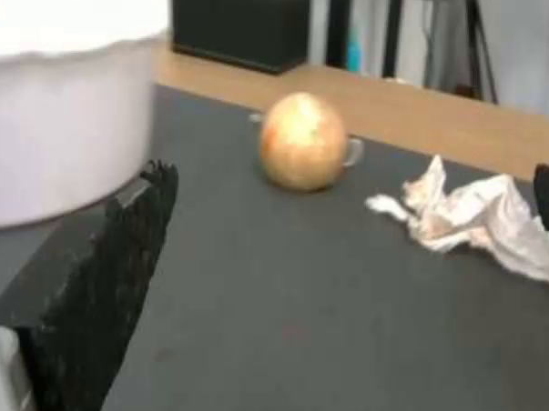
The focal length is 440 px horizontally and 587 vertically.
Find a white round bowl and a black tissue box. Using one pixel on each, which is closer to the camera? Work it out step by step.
White round bowl: at (8, 102), depth ≈ 26.1 cm
Black tissue box: at (241, 21), depth ≈ 69.3 cm
Depths: 26.1 < 69.3
Answer: white round bowl
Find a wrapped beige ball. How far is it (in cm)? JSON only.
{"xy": [303, 142], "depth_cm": 36.2}
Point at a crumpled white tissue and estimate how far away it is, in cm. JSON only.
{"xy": [472, 217], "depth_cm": 32.8}
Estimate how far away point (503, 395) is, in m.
0.231
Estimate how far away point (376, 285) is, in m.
0.289
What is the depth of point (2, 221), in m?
0.287
